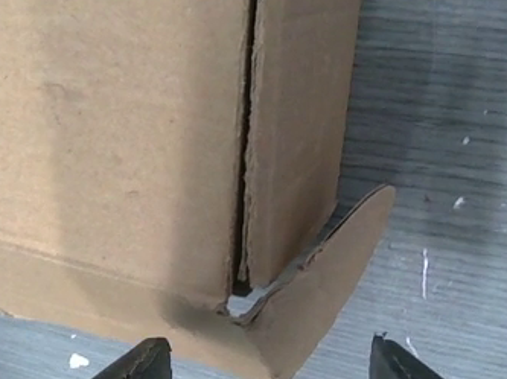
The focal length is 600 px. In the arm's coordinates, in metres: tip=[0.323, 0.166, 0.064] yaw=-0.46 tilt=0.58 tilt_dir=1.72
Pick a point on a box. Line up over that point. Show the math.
Box: at (70, 110)
Where the gripper would land: (264, 347)
Error right in the image ~ -0.037 m
Error up in the image ~ 0.059 m
Image right, in the arm's axes = (cos(yaw), sin(yaw)) = (cos(-0.46), sin(-0.46)) = (0.896, -0.444)
Image up, in the arm's axes = (-sin(yaw), cos(yaw)) = (0.444, 0.896)
Move = error right * image right + error up * image up = -0.037 * (0.896, -0.444) + 0.059 * (0.444, 0.896) = (-0.007, 0.069) m
Goal = tip + move = (0.323, 0.166) + (-0.007, 0.069) = (0.316, 0.235) m
Distance to move = sqrt((-0.007)**2 + 0.069**2) = 0.069 m
Lined up to begin with (within 0.02 m)? 0.069 >= 0.02, so no
